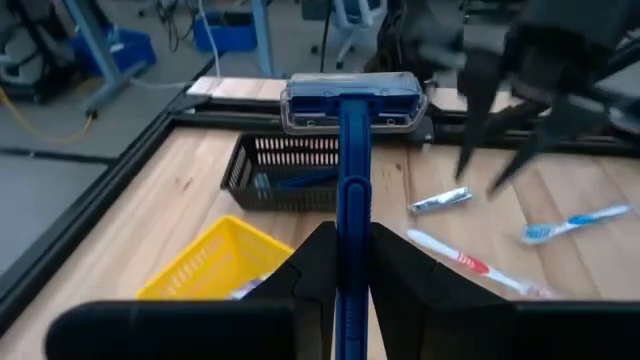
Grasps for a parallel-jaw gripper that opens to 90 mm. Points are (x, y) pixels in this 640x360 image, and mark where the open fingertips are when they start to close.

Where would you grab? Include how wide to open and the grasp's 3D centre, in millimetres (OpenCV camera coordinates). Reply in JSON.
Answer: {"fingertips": [[555, 216], [578, 238]], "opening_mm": 33, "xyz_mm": [285, 51, 375]}

